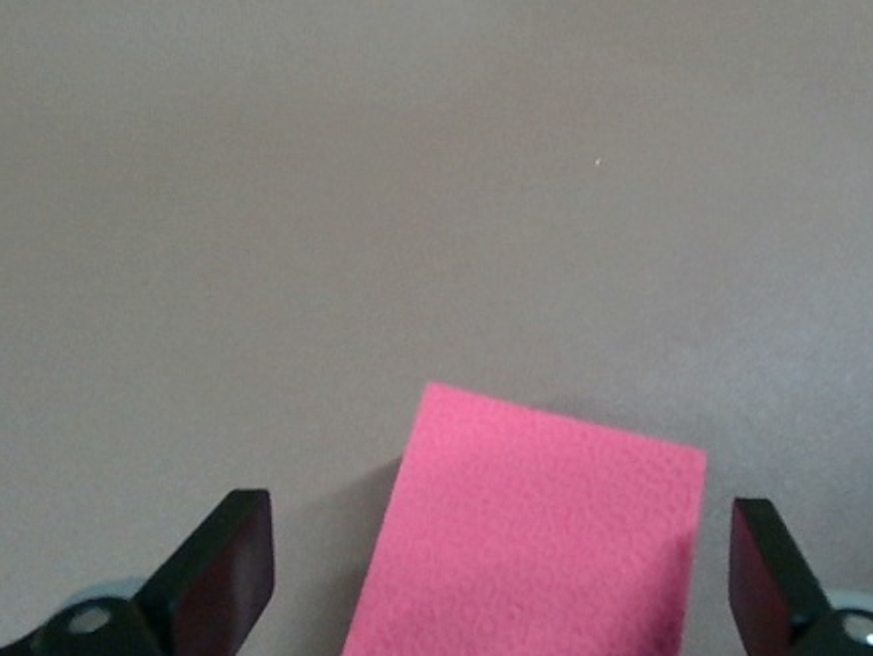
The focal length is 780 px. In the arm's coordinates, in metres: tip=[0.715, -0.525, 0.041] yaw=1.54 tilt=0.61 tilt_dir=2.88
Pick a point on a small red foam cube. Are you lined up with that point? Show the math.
Small red foam cube: at (524, 588)
Going straight down, the gripper lands at: (502, 536)
Error right in the image ≈ 0.002 m
Error up in the image ≈ -0.011 m
Image right, in the arm's axes = (cos(yaw), sin(yaw)) = (cos(1.54), sin(1.54)) = (0.031, 1.000)
Image up, in the arm's axes = (-sin(yaw), cos(yaw)) = (-1.000, 0.031)
Move = error right × image right + error up × image up = 0.002 × (0.031, 1.000) + (-0.011) × (-1.000, 0.031) = (0.011, 0.002) m
Goal = tip + move = (0.715, -0.525) + (0.011, 0.002) = (0.726, -0.523) m
Length of the move = √(0.011² + 0.002²) = 0.011 m
Lined up (within 0.02 m)? 0.011 < 0.02, so yes
